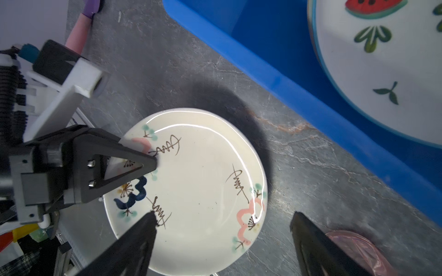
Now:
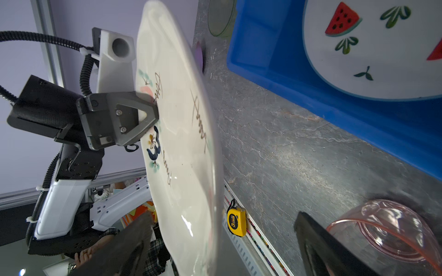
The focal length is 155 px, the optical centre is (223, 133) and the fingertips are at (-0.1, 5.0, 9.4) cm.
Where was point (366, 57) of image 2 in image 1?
[397, 67]
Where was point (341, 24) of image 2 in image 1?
[373, 1]
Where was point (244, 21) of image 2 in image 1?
out of view
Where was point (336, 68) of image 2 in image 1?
[352, 72]
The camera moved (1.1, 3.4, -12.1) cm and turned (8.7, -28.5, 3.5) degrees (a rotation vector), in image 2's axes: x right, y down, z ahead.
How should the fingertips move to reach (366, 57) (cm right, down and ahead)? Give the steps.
In image 1: (397, 67)
Lens distortion: small
With the camera's turn undone = (397, 67) rotated by (-8.7, 28.5, -3.5) degrees = (776, -18)
Shift in x = 776 - 366 = 410 px
Pixels from centre = 776 - 223 = 553 px
Depth = (focal length * move right - pixels from centre * move ahead) / shift = (155 * 1.1 - 553 * (-12.1)) / 410 = (170.5 - (-6691.3)) / 410 = 6861.8 / 410 = 16.7 cm
Right of the camera ~ 15.4 cm
Down from the camera ~ -7.7 cm
Offset = (right, down, depth) - fingertips = (15.4, -7.7, 16.7) - (-0.1, 5.0, 9.4) = (15.5, -12.7, 7.3) cm
If I closed now, would that point be between the fingertips? no
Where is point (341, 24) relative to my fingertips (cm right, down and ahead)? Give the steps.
In image 1: (373, 1)
Lens distortion: small
With the camera's turn undone = (373, 1) rotated by (-8.7, 28.5, -3.5) degrees = (593, -94)
Shift in x = 593 - 341 = 252 px
Pixels from centre = 593 - 223 = 370 px
Depth = (focal length * move right - pixels from centre * move ahead) / shift = (155 * 1.1 - 370 * (-12.1)) / 252 = (170.5 - (-4477)) / 252 = 4647.5 / 252 = 18.4 cm
Right of the camera ~ 14.0 cm
Down from the camera ~ -12.0 cm
Offset = (right, down, depth) - fingertips = (14.0, -12.0, 18.4) - (-0.1, 5.0, 9.4) = (14.1, -17.0, 9.0) cm
If I closed now, would that point be between the fingertips? no
